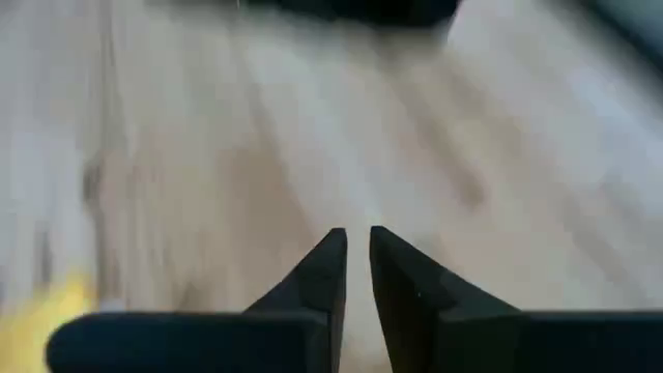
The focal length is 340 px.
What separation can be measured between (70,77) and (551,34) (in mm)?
430

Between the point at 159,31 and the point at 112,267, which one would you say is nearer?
the point at 112,267

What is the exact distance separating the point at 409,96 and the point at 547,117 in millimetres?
108

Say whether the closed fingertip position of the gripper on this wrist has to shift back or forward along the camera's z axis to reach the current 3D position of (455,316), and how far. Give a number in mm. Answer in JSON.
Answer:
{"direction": "back", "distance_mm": 53}

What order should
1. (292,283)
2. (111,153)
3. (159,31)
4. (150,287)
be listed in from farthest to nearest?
(159,31)
(111,153)
(150,287)
(292,283)

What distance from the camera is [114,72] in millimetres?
287

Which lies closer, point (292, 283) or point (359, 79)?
point (292, 283)

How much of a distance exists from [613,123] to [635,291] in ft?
0.44

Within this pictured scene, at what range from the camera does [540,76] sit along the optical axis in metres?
0.28

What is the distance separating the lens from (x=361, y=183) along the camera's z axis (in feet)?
0.76

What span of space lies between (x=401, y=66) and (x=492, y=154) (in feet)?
0.35

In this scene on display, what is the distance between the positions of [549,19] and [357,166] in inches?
10.01

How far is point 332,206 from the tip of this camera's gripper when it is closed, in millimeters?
116

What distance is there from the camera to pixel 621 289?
0.20 meters

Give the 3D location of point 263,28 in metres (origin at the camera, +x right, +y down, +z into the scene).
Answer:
(-0.063, -0.147, 0.312)

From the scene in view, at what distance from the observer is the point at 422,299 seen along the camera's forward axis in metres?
0.06

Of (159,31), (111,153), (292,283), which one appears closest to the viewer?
(292,283)

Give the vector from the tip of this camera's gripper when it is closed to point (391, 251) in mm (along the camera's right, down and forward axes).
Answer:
(5, -2, -23)

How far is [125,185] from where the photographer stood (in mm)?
234

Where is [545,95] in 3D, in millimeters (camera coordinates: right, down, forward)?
(175, -74, 274)

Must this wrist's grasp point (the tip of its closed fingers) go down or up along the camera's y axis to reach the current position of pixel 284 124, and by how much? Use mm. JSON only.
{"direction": "up", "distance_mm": 66}

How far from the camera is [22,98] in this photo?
0.27 m

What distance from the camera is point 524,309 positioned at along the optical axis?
0.20 metres

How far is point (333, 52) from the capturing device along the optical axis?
0.974 feet

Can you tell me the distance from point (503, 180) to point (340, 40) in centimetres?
18.3

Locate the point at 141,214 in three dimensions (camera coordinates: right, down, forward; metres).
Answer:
(-0.127, 0.019, 0.223)

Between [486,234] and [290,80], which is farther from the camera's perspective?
[290,80]
